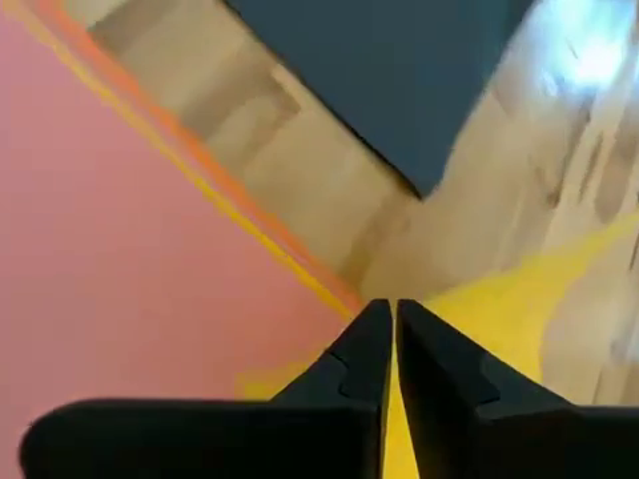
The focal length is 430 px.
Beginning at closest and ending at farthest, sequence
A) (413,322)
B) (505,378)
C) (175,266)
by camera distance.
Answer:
(505,378), (413,322), (175,266)

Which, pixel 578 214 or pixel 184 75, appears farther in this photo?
pixel 578 214

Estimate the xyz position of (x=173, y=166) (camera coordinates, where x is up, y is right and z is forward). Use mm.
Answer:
(33, -66, 202)

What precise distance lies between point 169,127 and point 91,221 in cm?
5.5

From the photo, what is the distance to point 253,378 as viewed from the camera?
21.0cm

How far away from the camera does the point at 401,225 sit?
0.899ft

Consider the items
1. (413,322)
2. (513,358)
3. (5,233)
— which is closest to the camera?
(413,322)

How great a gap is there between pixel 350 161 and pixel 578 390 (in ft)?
0.974

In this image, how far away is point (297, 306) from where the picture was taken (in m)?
0.226

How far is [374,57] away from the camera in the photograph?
27.8 cm

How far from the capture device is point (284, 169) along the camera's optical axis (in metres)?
0.235

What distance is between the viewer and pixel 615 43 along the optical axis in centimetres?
48.6

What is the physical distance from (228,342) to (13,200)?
10.2 cm

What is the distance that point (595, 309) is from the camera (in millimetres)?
393

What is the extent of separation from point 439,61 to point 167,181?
0.219 m

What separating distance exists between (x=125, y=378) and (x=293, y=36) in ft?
0.640

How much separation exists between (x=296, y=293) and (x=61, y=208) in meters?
0.109

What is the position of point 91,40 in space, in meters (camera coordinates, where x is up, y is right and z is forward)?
(0.085, -0.097, 0.191)

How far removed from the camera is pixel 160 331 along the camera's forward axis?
191 mm

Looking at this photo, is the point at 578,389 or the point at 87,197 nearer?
the point at 87,197

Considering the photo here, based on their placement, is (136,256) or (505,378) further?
(136,256)

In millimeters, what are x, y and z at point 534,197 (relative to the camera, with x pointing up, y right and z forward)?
(36, 187, 359)

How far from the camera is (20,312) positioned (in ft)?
0.548
